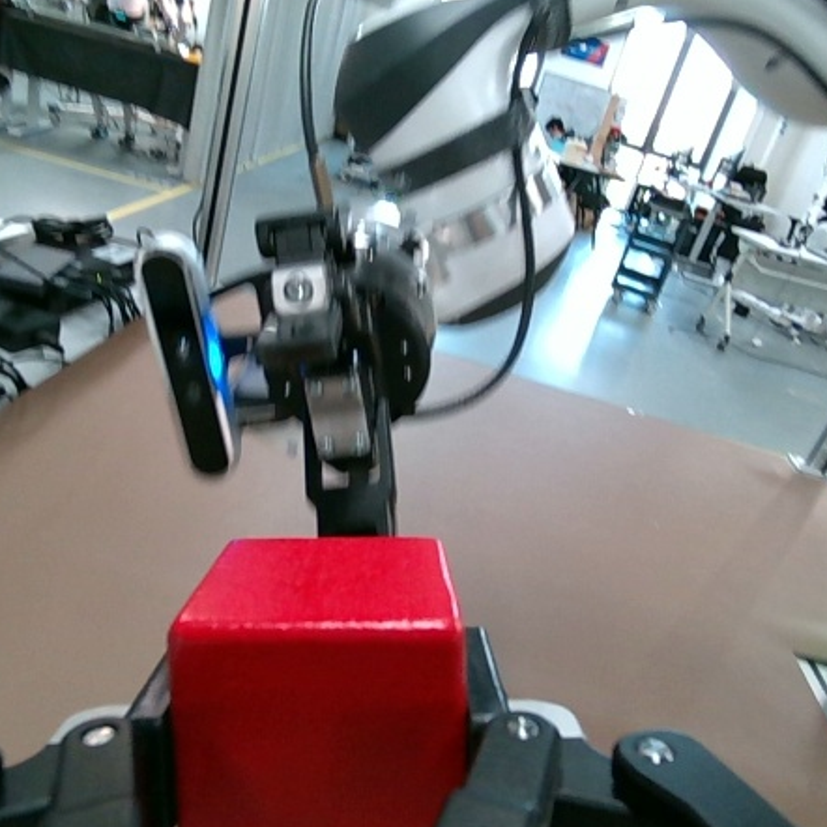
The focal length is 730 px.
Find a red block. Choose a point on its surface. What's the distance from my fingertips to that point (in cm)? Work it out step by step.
Where the fingertips would meet: at (332, 665), depth ≈ 16.4 cm
Red block: at (320, 672), depth ≈ 11.8 cm
Forward = object depth - fingertip depth = 11.8 - 16.4 = -4.6 cm
Right of the fingertips ≈ 0.1 cm
Down from the fingertips ≈ -1.6 cm
Total distance = √(forward² + right² + down²) = √((-4.6)² + 0.1² + (-1.6)²) = 4.9 cm
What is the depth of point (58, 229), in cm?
121.8
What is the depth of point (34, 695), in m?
0.519
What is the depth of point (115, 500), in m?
0.738
